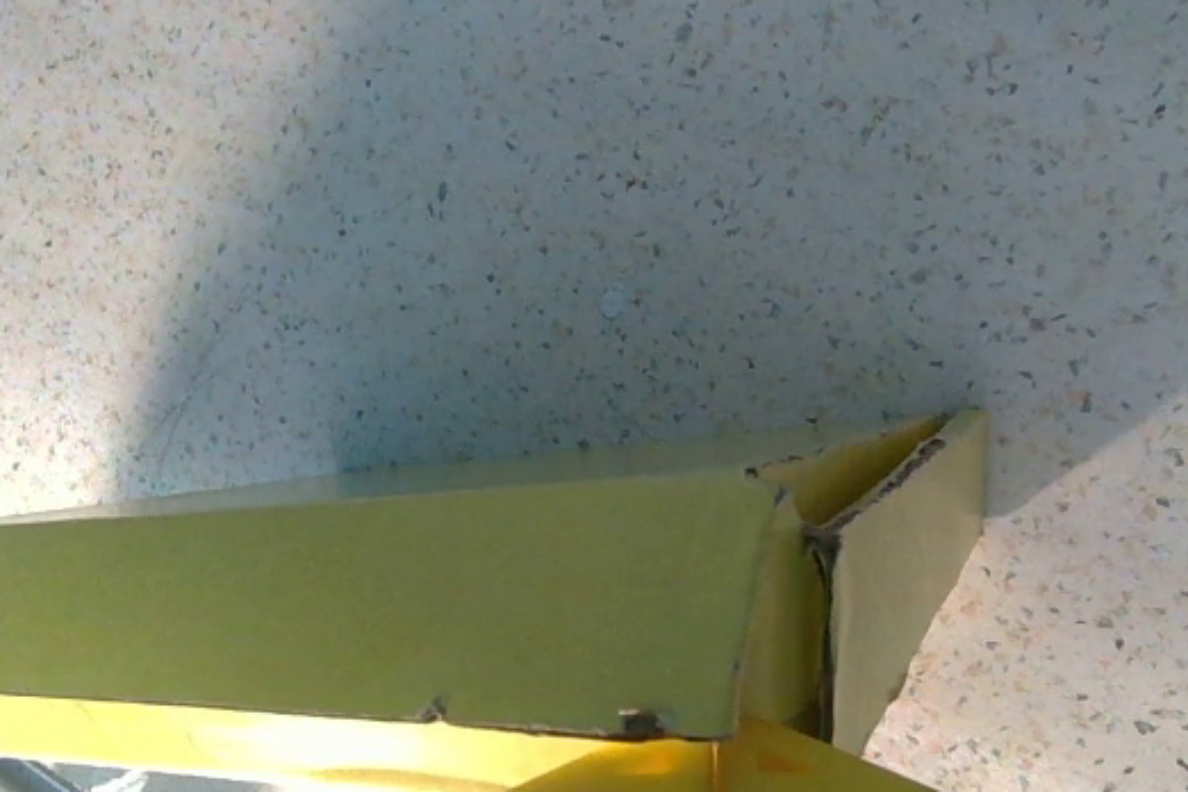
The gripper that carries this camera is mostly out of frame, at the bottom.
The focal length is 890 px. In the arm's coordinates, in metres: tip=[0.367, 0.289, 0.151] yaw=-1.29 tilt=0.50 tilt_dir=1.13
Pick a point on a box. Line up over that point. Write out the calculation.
Box: pixel (429, 586)
Where the gripper would land: (930, 499)
Gap right in the picture ~ -0.037 m
Gap up in the picture ~ 0.015 m, after correcting for the viewing angle (in raw pixels, the point is below the landing spot)
Picture right, in the arm's axes = (cos(yaw), sin(yaw)) = (cos(-1.29), sin(-1.29)) = (0.277, -0.961)
Picture up, in the arm's axes = (-sin(yaw), cos(yaw)) = (0.961, 0.277)
Move = gap right * picture right + gap up * picture up = -0.037 * (0.277, -0.961) + 0.015 * (0.961, 0.277) = (0.004, 0.040) m
New position = tip + move = (0.367, 0.289) + (0.004, 0.040) = (0.371, 0.329) m
Length of the move = sqrt(0.004**2 + 0.040**2) = 0.040 m
Lined up to begin with (within 0.02 m)? 0.040 >= 0.02, so no
